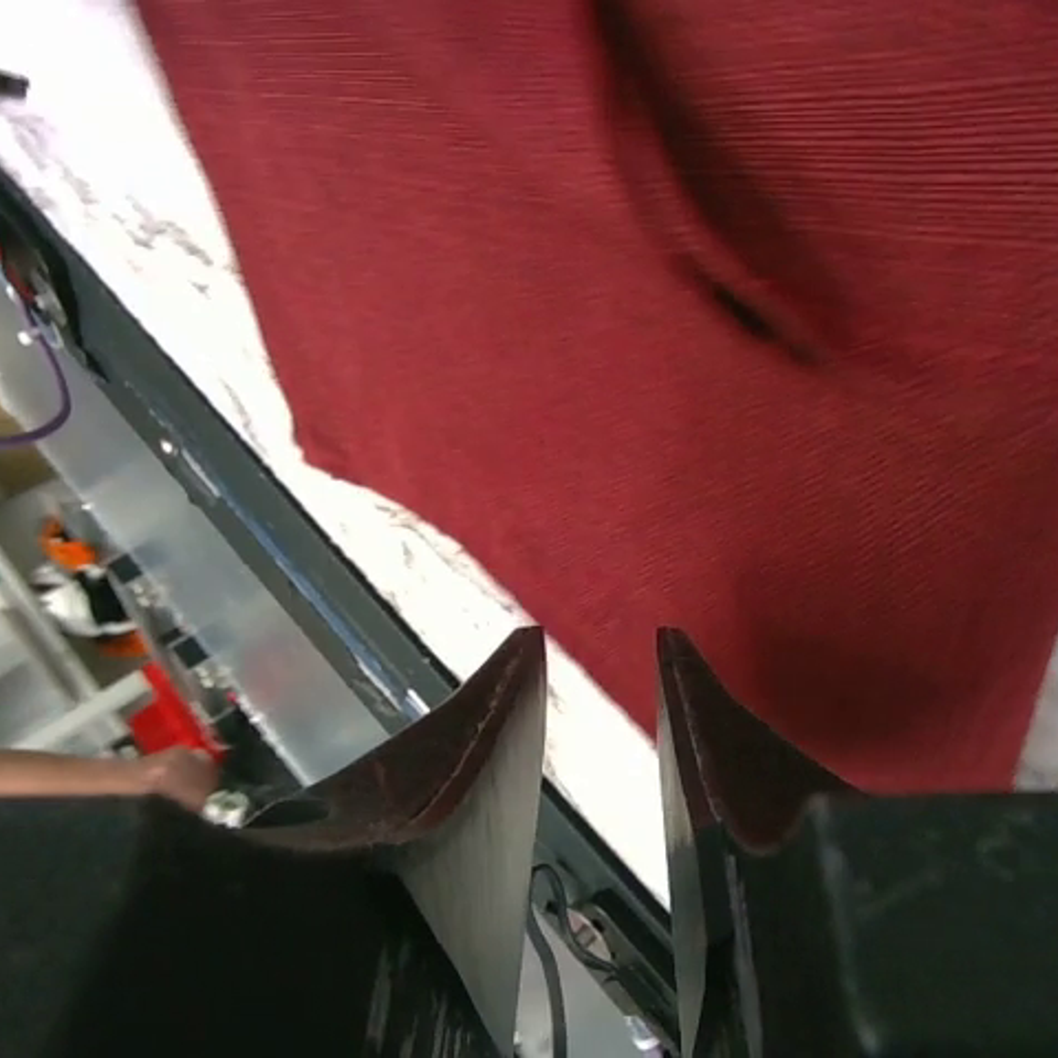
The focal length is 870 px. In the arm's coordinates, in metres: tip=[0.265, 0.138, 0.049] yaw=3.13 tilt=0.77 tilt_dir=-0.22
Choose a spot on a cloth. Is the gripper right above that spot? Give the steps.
Cloth: at (763, 320)
Spot straight below the gripper: (713, 556)
Gap right in the image: about 0.006 m
Gap up in the image: about 0.052 m
Image right, in the arm's axes = (cos(yaw), sin(yaw)) = (cos(3.13), sin(3.13)) = (-1.000, 0.012)
Image up, in the arm's axes = (-sin(yaw), cos(yaw)) = (-0.012, -1.000)
Move = gap right * image right + gap up * image up = 0.006 * (-1.000, 0.012) + 0.052 * (-0.012, -1.000) = (-0.007, -0.052) m
Target = tip + move = (0.265, 0.138) + (-0.007, -0.052) = (0.258, 0.086) m
Distance to move = sqrt((-0.007)^2 + (-0.052)^2) = 0.052 m
Lined up (within 0.02 m)? 0.052 >= 0.02, so no
